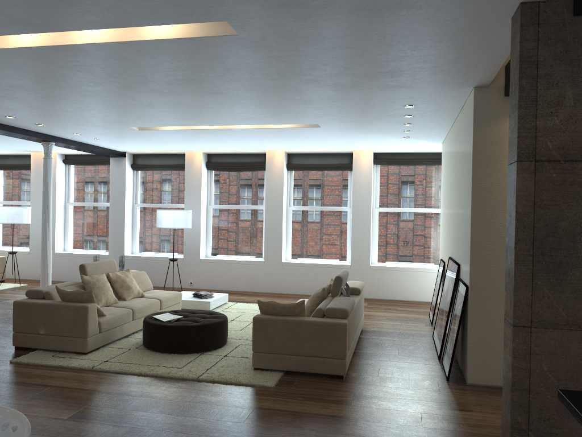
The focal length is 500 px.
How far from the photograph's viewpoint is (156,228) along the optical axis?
38.1 feet

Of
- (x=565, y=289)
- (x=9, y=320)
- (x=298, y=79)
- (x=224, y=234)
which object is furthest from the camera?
(x=224, y=234)

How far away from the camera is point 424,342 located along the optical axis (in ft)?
22.3

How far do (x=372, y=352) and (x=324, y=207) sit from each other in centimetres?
493

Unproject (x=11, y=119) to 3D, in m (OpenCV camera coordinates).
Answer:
(-4.12, -1.46, 7.44)

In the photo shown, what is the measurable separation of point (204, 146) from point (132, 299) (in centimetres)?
381

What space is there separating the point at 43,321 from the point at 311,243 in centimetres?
601

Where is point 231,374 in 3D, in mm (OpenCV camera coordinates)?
(-613, 1604, 5201)

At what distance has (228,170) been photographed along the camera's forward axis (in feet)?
36.6

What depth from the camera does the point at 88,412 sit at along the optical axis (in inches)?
165

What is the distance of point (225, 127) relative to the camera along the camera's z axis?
790 centimetres

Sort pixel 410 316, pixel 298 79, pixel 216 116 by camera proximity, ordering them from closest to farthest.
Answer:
pixel 298 79 < pixel 216 116 < pixel 410 316

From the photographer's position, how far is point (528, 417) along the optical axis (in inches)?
121

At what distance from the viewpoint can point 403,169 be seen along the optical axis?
10462 millimetres

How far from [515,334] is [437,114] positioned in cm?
395

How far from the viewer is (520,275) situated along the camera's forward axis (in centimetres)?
307

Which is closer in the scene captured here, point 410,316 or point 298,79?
point 298,79

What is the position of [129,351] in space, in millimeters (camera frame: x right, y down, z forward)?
(-1906, 1571, 5941)

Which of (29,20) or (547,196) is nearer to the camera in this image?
(547,196)

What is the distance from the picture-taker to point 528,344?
306 centimetres

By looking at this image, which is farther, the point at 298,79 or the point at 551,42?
the point at 298,79

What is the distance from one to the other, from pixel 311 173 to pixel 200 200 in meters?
2.48

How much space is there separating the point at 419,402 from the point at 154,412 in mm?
2330
